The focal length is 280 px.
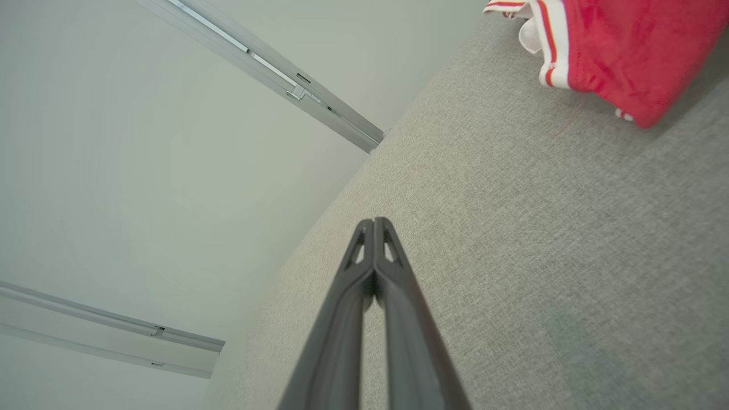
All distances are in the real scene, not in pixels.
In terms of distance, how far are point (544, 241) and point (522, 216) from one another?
0.069 ft

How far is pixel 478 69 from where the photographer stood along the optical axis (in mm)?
287

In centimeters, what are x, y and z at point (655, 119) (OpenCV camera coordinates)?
(13.7, -4.0, 12.4)

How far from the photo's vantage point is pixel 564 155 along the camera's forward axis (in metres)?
0.166

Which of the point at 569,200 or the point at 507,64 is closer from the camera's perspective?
the point at 569,200

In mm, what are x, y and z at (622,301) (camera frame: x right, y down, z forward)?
(113, 42, 117)

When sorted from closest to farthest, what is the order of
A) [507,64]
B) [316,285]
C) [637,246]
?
[637,246] → [507,64] → [316,285]

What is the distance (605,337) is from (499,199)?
0.312 feet

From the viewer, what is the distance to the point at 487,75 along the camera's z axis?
26.8 centimetres

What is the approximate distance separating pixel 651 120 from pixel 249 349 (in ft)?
1.731

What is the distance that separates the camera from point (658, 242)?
0.116 meters

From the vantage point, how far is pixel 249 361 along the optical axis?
1.379 feet

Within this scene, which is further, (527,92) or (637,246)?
(527,92)

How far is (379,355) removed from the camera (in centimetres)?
21.3

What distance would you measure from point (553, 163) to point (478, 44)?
21.1 centimetres

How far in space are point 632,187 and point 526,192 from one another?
5.2cm

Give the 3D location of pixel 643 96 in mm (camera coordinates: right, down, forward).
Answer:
(130, -50, 124)

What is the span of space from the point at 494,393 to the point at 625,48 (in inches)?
7.10

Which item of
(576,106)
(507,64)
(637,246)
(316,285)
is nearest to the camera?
(637,246)

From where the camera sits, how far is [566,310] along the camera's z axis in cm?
13.2

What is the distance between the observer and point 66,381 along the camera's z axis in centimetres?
73.9

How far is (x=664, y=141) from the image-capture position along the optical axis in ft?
0.422
